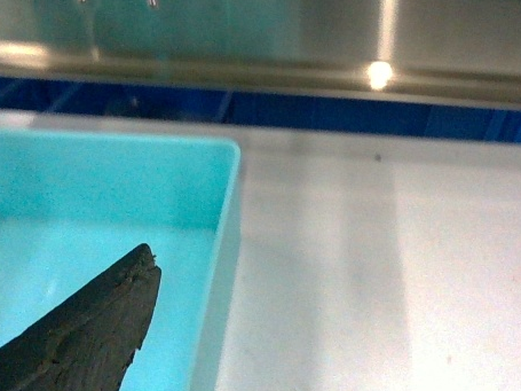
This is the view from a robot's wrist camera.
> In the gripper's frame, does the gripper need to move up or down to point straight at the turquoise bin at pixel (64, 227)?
down
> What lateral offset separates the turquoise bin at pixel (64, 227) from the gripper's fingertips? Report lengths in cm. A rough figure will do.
left 21
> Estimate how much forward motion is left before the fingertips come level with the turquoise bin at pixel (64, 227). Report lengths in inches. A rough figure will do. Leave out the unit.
9
